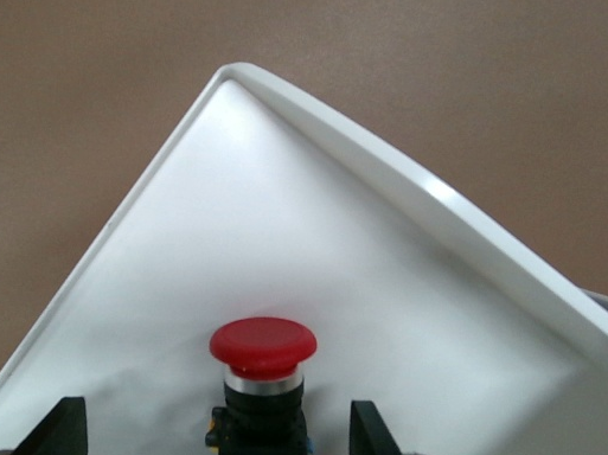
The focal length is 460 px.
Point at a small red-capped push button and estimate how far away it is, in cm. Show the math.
Position in the image: (262, 347)
Opposite edges: (210, 348), (315, 348)
Size in pixels = 315 − 210 = 105 px
True size ≈ 3.8 cm
Distance = focal length × true size / size in pixels = 460 × 3.8 / 105 = 16.6 cm
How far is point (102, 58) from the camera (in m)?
0.315
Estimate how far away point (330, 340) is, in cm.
18.6
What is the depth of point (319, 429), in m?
0.192
